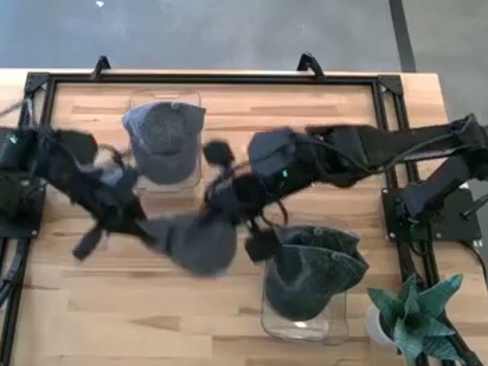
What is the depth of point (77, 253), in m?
0.627
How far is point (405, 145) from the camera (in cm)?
59.5
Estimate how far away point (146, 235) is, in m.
0.684
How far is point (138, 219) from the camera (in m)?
0.690
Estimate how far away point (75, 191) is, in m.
0.655
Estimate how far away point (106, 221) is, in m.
0.654
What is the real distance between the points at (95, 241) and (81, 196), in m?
0.076
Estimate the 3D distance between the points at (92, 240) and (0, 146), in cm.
18.9
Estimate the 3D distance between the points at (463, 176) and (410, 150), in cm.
18.5
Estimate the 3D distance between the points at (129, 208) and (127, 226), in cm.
3.0
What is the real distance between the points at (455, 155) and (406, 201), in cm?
32.5
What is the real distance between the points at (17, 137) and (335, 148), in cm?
44.8
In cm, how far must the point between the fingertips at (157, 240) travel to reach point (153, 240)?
0.9
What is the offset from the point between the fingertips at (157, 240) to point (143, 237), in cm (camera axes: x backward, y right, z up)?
0.8, -2.1, 0.6
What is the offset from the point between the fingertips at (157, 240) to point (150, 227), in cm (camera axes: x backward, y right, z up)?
0.6, -1.0, 2.1
